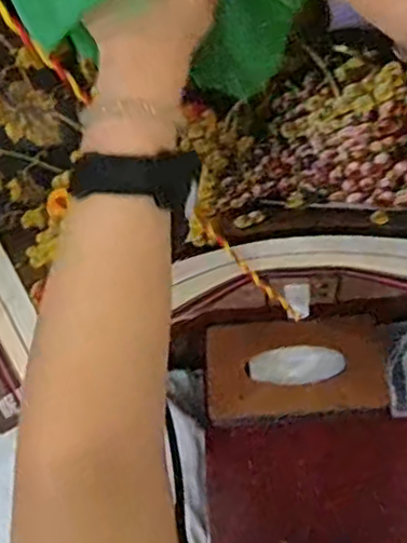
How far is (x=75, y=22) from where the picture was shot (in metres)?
0.409

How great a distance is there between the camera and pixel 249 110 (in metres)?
0.534

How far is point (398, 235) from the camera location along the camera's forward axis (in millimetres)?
695

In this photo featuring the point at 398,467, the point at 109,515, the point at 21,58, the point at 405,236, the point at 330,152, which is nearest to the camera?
the point at 109,515

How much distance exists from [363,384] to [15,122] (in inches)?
27.11

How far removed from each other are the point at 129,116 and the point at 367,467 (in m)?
0.745

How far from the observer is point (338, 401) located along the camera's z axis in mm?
1010

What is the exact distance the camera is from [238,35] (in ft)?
1.437

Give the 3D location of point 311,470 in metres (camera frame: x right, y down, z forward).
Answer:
(0.150, 0.269, 0.997)

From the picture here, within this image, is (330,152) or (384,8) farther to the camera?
(330,152)

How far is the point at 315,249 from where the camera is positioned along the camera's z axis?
2.393 feet

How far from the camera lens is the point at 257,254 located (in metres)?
0.730

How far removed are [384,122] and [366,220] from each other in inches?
5.86

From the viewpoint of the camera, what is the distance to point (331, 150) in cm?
58.0

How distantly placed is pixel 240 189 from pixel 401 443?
1.801 feet

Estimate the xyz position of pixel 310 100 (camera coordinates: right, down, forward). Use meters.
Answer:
(0.085, -0.135, 0.526)

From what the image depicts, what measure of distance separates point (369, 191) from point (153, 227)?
0.941 feet

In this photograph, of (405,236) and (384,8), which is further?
(405,236)

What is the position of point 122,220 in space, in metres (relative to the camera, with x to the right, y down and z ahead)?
(-0.047, -0.030, 0.398)

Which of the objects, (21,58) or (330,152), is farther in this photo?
(330,152)

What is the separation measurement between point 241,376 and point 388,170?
19.30 inches

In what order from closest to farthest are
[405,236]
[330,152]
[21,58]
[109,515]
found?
[109,515] < [21,58] < [330,152] < [405,236]

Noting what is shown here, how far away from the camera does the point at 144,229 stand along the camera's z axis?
0.406 m
